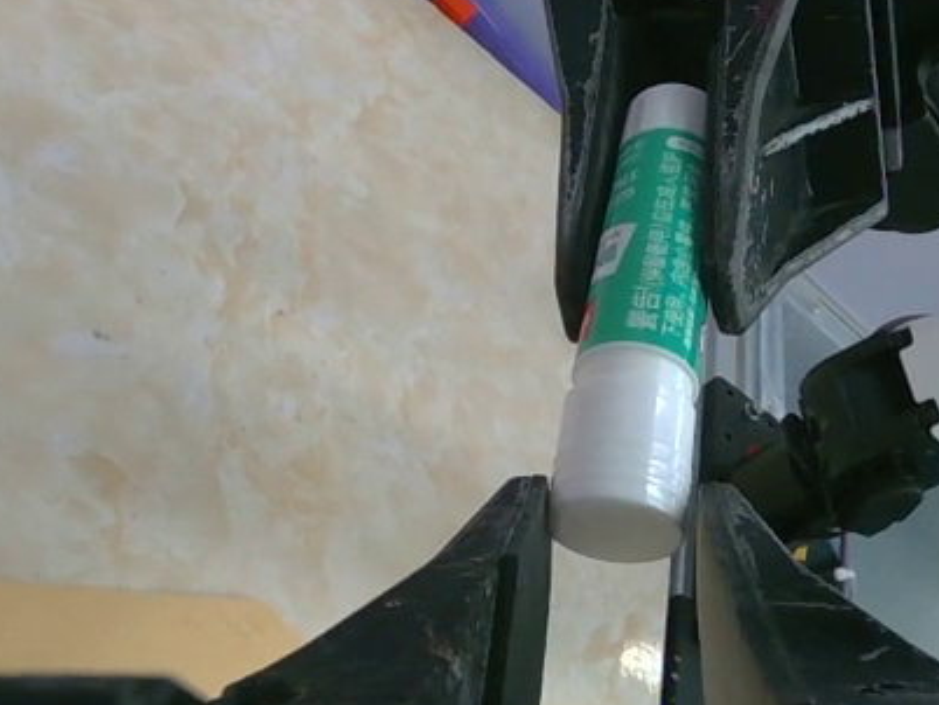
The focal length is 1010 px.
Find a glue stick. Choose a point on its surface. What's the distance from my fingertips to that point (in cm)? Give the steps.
Where the fingertips would meet: pixel (616, 509), depth ~ 14.9 cm
Glue stick: pixel (624, 470), depth ~ 13.5 cm
Ahead = object depth - fingertip depth = 13.5 - 14.9 = -1.4 cm
Right of the fingertips ~ 0.1 cm
Down from the fingertips ~ -0.7 cm
Total distance = sqrt(ahead**2 + right**2 + down**2) = sqrt((-1.4)**2 + 0.1**2 + (-0.7)**2) = 1.6 cm
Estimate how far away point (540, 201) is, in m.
0.648
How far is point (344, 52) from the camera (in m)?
0.575
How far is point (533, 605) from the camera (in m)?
0.122
